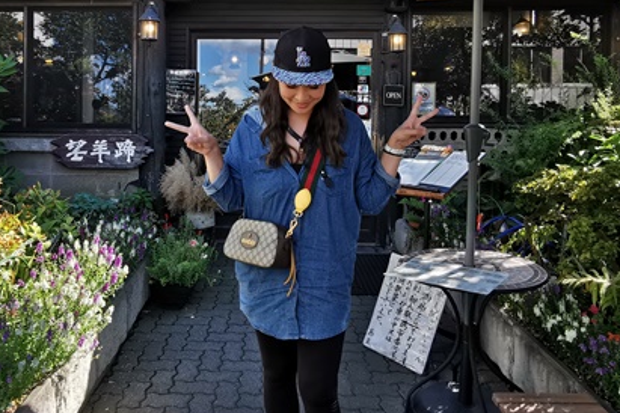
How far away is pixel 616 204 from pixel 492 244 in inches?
55.5

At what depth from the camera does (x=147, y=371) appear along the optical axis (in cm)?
386

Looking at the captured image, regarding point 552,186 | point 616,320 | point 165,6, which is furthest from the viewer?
point 165,6

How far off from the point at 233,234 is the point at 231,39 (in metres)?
6.00

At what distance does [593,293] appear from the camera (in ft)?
9.31

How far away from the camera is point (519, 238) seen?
403 cm

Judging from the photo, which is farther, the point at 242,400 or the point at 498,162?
the point at 498,162

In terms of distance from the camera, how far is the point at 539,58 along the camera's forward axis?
7.73 m

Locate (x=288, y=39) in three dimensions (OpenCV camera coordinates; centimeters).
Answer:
(-8, -59, 204)

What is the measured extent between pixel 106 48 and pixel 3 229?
145 inches

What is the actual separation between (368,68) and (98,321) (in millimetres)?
5326

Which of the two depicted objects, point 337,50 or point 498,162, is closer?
point 498,162

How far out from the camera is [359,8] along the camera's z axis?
7.48 m

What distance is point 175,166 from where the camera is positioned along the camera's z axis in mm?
6735

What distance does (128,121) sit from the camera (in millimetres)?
7049

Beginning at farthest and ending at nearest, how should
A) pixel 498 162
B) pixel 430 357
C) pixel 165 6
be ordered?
pixel 165 6
pixel 498 162
pixel 430 357

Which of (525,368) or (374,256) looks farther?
(374,256)

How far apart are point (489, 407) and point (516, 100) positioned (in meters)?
5.24

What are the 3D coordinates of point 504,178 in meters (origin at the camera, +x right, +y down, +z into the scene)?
(1.92, -0.29, 6.00)

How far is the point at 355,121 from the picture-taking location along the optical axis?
7.41ft

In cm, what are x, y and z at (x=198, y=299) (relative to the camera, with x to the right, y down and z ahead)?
(-104, 85, 533)

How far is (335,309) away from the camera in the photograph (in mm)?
2140

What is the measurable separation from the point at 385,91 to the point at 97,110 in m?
3.64
